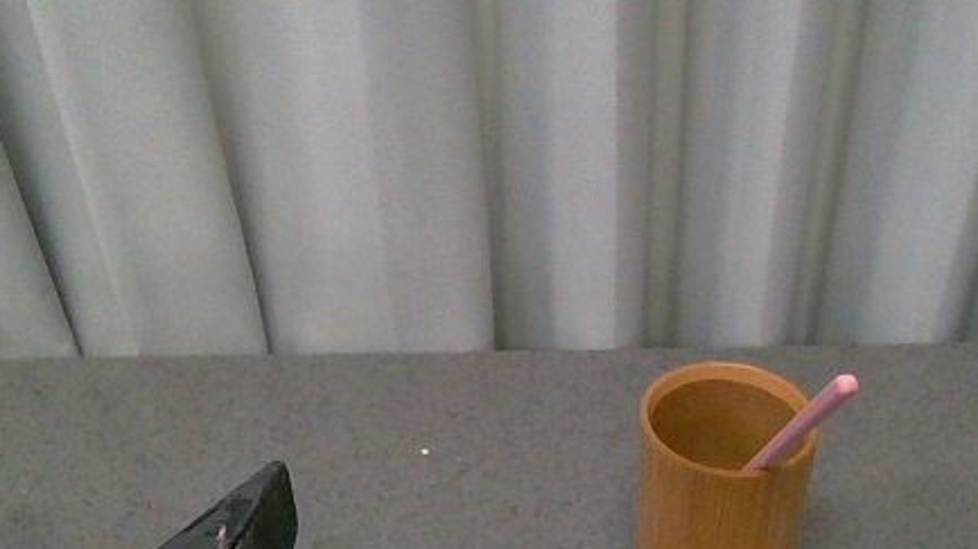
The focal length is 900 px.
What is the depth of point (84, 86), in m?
0.548
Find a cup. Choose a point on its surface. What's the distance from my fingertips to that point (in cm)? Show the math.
Where the fingertips would meet: at (640, 486), depth ≈ 10.0 cm
Cup: at (717, 523), depth ≈ 39.7 cm
Forward = object depth - fingertip depth = 39.7 - 10.0 = 29.7 cm
Right of the fingertips ≈ 5.7 cm
Down from the fingertips ≈ 8.3 cm
Distance = √(forward² + right² + down²) = √(29.7² + 5.7² + 8.3²) = 31.4 cm
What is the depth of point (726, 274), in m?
0.681
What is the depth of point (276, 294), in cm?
67.4
